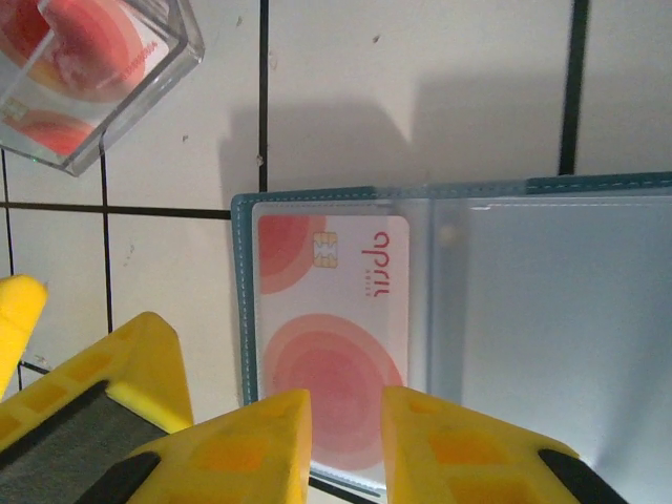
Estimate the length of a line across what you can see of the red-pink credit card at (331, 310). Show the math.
True size ≈ 8.6 cm
Opposite edges: (331, 214), (331, 466)
Size in pixels = 466 - 214 = 252 px
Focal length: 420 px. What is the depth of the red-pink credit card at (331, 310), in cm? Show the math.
Depth = focal length * true size / size in pixels = 420 * 8.6 / 252 = 14.3 cm
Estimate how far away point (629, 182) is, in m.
0.100
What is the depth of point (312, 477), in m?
0.154
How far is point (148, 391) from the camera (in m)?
0.110
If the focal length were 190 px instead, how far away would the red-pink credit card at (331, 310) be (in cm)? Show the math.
Depth = focal length * true size / size in pixels = 190 * 8.6 / 252 = 6.5 cm
